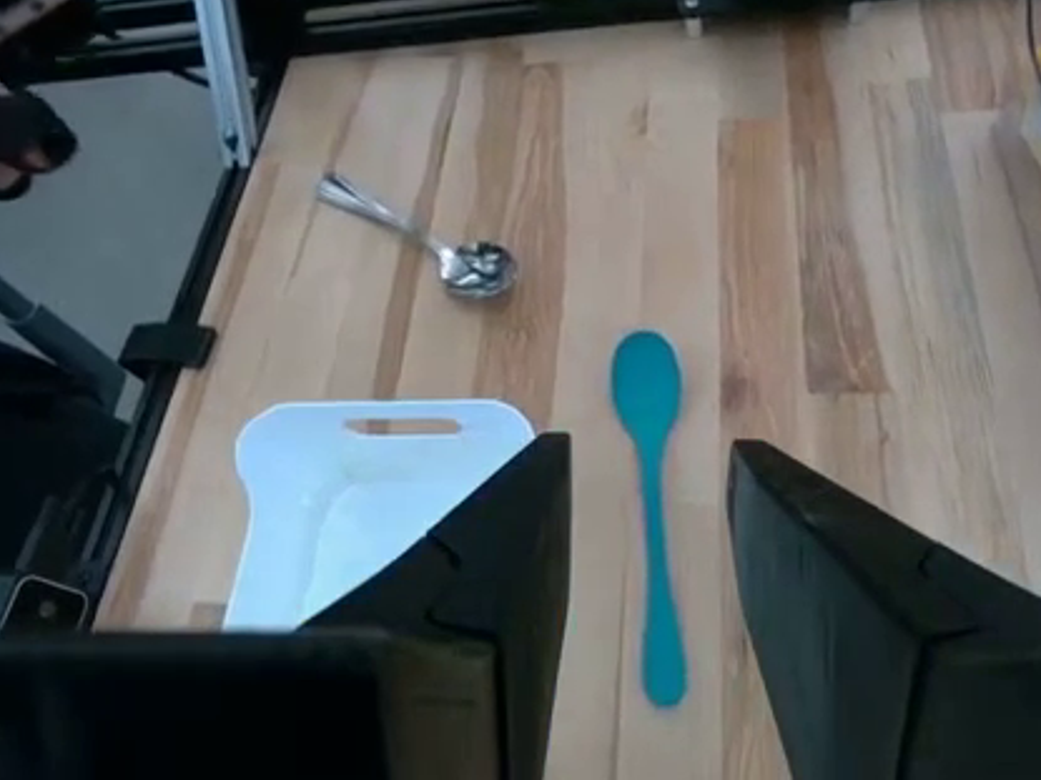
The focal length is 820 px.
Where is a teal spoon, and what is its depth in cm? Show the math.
Pixel: (645, 377)
Edges: (646, 332), (652, 703)
Size in the image = √((652 − 646)² + (703 − 332)²) = 371 px
Physical size ≈ 17.6 cm
Depth = focal length × physical size / size in the image = 820 × 17.6 / 371 = 38.9 cm
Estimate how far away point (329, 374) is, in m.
0.47
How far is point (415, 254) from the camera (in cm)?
50.4
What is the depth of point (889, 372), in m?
0.41
